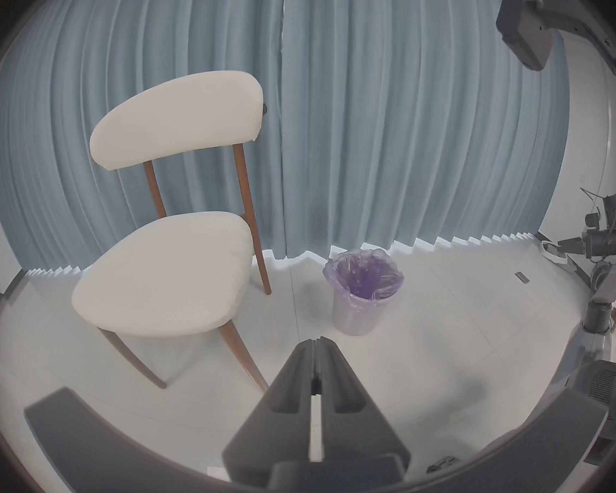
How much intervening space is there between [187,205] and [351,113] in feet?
2.76

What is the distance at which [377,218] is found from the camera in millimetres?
966

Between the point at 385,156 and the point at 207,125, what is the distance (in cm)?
77.0

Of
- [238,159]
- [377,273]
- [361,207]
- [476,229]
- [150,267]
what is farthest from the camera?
[476,229]

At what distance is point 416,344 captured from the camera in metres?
0.57

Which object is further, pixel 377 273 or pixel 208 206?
pixel 208 206

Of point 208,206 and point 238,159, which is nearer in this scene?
point 238,159

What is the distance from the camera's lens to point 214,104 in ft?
1.02

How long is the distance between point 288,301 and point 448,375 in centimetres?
70.0

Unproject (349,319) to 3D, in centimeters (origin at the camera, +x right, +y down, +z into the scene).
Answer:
(13.3, 23.8, 55.5)

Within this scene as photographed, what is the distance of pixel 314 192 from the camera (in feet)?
2.69

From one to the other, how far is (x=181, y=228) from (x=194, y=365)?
0.48m

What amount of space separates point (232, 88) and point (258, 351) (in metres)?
0.76

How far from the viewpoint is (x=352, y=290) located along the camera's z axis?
64.0 centimetres

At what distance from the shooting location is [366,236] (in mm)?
1070

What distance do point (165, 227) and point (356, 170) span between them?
0.76 metres

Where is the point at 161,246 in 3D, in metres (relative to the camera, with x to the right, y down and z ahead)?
(-0.309, 0.000, 0.319)

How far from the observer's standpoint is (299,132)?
0.65m

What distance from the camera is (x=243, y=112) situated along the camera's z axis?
31.6 centimetres

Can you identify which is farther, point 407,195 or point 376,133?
point 407,195

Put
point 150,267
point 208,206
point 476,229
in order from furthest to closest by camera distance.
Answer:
1. point 476,229
2. point 208,206
3. point 150,267

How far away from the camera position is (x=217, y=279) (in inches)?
10.11

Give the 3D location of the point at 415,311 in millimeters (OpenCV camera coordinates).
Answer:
(479, 287, 703)
